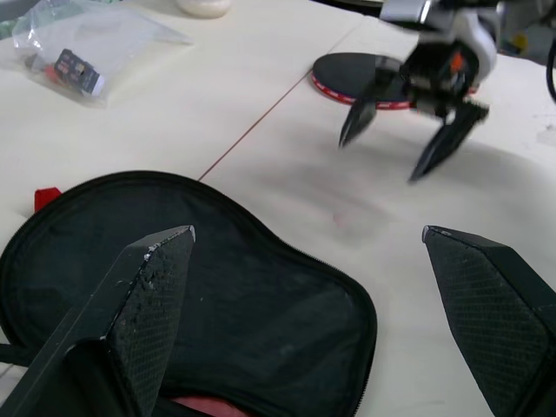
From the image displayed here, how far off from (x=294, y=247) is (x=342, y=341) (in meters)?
0.09

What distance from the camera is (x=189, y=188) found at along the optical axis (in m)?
0.31

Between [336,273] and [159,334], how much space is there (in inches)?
8.25

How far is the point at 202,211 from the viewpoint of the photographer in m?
0.30

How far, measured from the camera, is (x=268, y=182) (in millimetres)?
335

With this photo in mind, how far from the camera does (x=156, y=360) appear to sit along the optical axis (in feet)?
0.24

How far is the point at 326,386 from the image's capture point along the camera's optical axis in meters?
0.22

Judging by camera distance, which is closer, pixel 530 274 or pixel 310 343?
pixel 530 274

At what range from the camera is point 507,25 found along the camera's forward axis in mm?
271

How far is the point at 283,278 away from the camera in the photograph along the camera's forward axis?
10.39 inches

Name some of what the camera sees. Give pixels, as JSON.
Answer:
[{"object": "table tennis paddle", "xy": [373, 78]}]

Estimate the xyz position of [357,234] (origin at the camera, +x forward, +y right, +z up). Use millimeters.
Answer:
(303, 71, -21)

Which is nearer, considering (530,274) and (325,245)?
(530,274)

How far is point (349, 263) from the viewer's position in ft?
0.93

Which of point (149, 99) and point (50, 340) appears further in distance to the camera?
point (149, 99)

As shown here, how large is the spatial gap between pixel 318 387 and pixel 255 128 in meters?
0.28

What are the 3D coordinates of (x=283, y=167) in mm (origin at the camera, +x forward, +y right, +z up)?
(351, 6, 46)

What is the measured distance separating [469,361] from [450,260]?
0.080 ft
